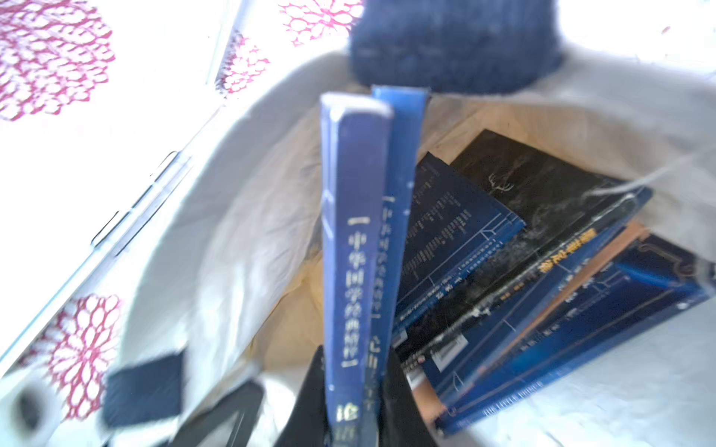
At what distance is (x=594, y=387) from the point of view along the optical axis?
162mm

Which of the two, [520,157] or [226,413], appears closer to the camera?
[226,413]

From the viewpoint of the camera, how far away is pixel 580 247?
0.16 m

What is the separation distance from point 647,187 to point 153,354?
0.28 m

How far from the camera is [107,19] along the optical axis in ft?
1.85

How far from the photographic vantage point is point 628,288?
0.547 ft

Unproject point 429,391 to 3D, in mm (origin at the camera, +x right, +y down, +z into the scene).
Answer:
(57, 124, 193)

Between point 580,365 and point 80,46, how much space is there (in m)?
0.93

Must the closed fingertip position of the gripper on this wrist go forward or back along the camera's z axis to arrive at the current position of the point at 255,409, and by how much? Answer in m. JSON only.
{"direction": "forward", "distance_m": 0.068}

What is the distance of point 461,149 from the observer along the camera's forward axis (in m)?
0.28

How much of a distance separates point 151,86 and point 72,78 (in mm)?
129

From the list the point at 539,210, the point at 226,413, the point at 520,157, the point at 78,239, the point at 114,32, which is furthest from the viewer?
the point at 114,32

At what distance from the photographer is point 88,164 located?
51.5cm

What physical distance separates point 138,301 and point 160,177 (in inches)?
23.73

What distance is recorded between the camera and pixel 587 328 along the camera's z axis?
0.562ft

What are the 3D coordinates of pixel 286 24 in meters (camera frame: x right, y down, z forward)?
(-0.133, -0.350, 0.481)

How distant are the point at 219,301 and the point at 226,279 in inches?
0.46

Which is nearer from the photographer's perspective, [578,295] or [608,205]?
[608,205]

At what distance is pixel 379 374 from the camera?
0.07m

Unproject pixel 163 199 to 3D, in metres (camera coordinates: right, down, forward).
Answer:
(-0.430, -0.040, 0.561)

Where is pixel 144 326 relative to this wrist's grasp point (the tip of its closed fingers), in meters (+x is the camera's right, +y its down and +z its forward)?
(-0.087, -0.009, 0.008)

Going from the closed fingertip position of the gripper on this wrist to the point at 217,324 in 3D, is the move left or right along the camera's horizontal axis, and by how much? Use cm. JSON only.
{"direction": "left", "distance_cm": 6.8}

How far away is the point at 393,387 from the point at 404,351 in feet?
0.48

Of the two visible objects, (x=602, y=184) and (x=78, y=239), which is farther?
(x=78, y=239)

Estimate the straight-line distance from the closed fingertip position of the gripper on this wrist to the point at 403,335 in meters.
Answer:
0.12

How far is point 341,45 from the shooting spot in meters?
0.07

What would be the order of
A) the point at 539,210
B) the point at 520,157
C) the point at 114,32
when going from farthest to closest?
1. the point at 114,32
2. the point at 520,157
3. the point at 539,210
